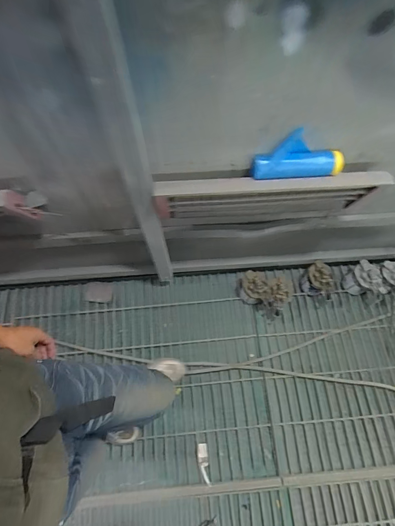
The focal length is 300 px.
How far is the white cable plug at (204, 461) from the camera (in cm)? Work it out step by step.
Endpoints: (203, 442), (208, 486)
Actual span ≈ 17.7 cm
Span in the image = √((208 - 203)² + (486 - 442)²) = 44 px
Distance = focal length · actual span / span in the image = 300 · 17.7 / 44 = 120.7 cm
